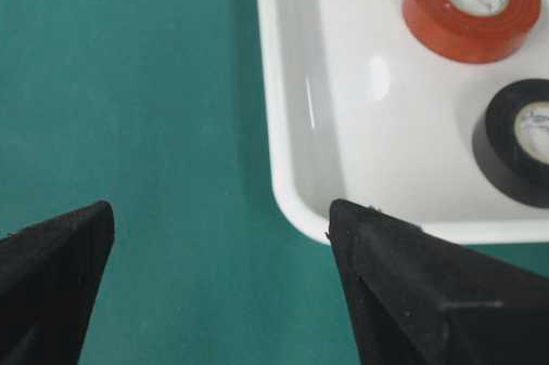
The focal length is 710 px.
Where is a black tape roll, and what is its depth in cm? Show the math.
Position in the image: (527, 134)
Edge pixels: (526, 79), (526, 204)
Apparent size = 204 - 79 = 125 px
Real size ≈ 6.6 cm
Distance = focal length × real size / apparent size = 710 × 6.6 / 125 = 37.5 cm
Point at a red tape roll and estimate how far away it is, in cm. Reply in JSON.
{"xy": [471, 2], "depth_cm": 38.9}
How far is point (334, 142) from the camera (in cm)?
36.4
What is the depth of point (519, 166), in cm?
33.8
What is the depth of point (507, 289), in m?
0.095
